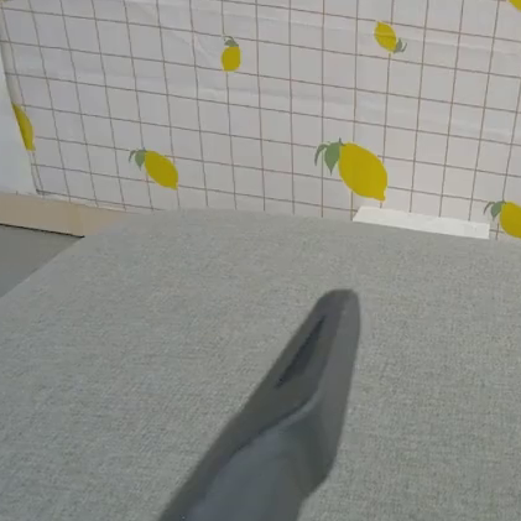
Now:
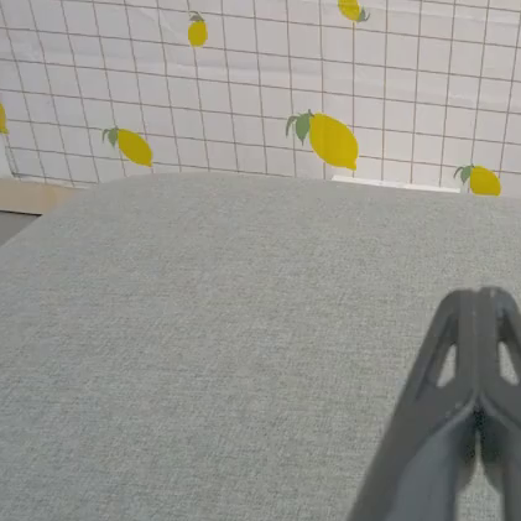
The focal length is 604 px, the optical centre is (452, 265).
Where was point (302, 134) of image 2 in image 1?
[331, 163]
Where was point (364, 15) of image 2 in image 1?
[400, 46]
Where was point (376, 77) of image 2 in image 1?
[410, 108]
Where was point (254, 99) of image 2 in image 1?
[284, 126]
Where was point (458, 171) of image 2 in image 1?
[489, 206]
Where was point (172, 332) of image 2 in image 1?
[198, 402]
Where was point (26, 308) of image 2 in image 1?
[40, 365]
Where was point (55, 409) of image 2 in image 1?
[65, 494]
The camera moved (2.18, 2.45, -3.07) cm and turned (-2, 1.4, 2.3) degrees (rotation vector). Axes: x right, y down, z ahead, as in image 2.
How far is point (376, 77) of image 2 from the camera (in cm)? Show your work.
Same point in image 1: (410, 108)
Lens distortion: small
Corrected for the turn = (410, 108) rotated by (2, -1.4, -2.3) degrees = (388, 87)
Shift in x = 388 - 376 = 12 px
Pixels from centre = 388 - 452 = -64 px
Depth = (focal length * move right - pixels from centre * move ahead) / shift = (604 * 2.18 - (-64) * (-3.07)) / 12 = (1316.72 - 196.48) / 12 = 1120.24 / 12 = 93.4 cm
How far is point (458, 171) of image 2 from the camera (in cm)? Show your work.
Same point in image 1: (489, 206)
Lens distortion: small
Corrected for the turn = (489, 206) rotated by (2, -1.4, -2.3) degrees = (472, 184)
Shift in x = 472 - 458 = 14 px
Pixels from centre = 472 - 452 = 20 px
Depth = (focal length * move right - pixels from centre * move ahead) / shift = (604 * 2.18 - 20 * (-3.07)) / 14 = (1316.72 - (-61.4)) / 14 = 1378.12 / 14 = 98.4 cm
